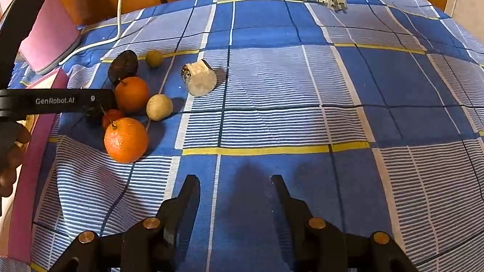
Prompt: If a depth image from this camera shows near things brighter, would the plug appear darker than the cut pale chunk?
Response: yes

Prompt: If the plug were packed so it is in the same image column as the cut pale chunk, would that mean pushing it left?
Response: yes

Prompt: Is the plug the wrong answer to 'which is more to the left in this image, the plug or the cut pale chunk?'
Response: yes

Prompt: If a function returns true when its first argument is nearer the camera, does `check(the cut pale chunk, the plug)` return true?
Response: yes

